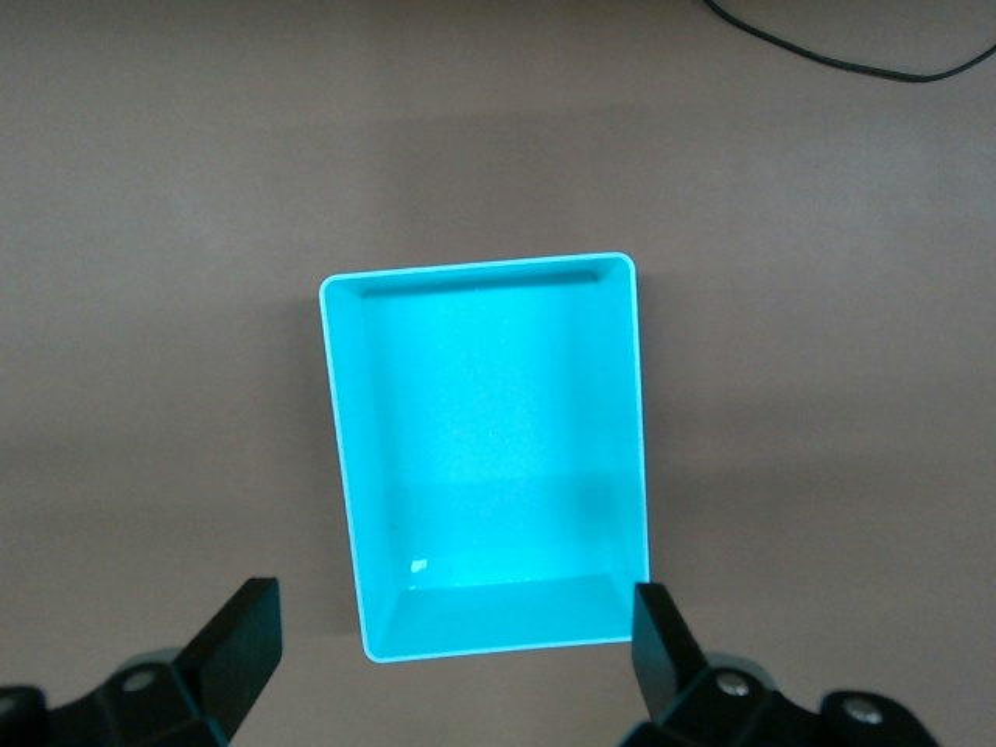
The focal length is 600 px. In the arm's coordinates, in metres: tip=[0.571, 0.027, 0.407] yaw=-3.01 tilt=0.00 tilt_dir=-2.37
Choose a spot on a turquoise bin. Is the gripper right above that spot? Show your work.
Turquoise bin: pixel (486, 380)
Going straight down, the gripper lands at: (484, 390)
Gap right in the image ≈ 0.001 m
Gap up in the image ≈ 0.010 m
Image right, in the arm's axes = (cos(yaw), sin(yaw)) = (cos(-3.01), sin(-3.01)) = (-0.991, -0.131)
Image up, in the arm's axes = (-sin(yaw), cos(yaw)) = (0.131, -0.991)
Move = gap right × image right + gap up × image up = 0.001 × (-0.991, -0.131) + 0.010 × (0.131, -0.991) = (0.000, -0.010) m
Goal = tip + move = (0.571, 0.027) + (0.000, -0.010) = (0.571, 0.017) m
Distance to move = √(0.000² + (-0.010)²) = 0.010 m
Lined up (within 0.02 m)? 0.010 < 0.02, so yes
